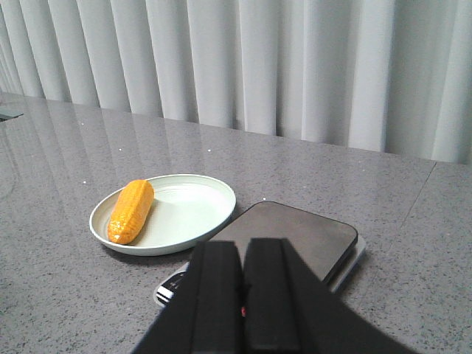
Euclidean distance the plate seen at (192, 206) to the corn seen at (130, 212):
9.4 centimeters
greater camera distance (the plate seen at (192, 206), the scale seen at (328, 243)):
The plate
the corn seen at (130, 212) breadth:
4.7 centimeters
